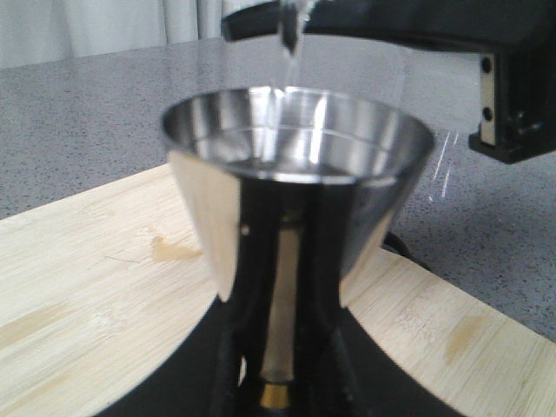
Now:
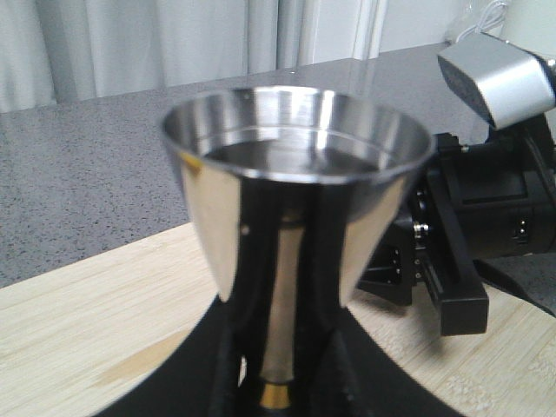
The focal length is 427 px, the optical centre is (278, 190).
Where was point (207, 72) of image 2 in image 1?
[120, 41]
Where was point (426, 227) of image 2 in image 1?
hidden
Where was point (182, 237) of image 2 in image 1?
[58, 212]
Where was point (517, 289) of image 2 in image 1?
[401, 247]
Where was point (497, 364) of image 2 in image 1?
[365, 318]
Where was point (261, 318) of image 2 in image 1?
on the gripper
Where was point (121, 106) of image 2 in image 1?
[18, 77]
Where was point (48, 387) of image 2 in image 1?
out of view
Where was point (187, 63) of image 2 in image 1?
[97, 31]
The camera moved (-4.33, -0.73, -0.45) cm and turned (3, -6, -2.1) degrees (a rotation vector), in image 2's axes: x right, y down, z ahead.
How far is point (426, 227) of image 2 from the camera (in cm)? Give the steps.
Same point in image 1: hidden, so can't triangulate
Estimated depth ~ 20.5 cm
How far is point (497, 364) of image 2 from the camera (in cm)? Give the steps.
Same point in image 1: (365, 318)
Lens distortion: small
With the camera's turn undone = (365, 318) rotated by (-3, 6, 2.1) degrees = (409, 351)
Parallax in x = 409 - 497 = -88 px
Pixels from centre = 409 - 278 = 131 px
Depth = (focal length * move right - pixels from centre * move ahead) / parallax = (427 * (-4.33) - 131 * (-0.45)) / (-88) = (-1848.91 - (-58.95)) / (-88) = -1789.96 / (-88) = 20.3 cm
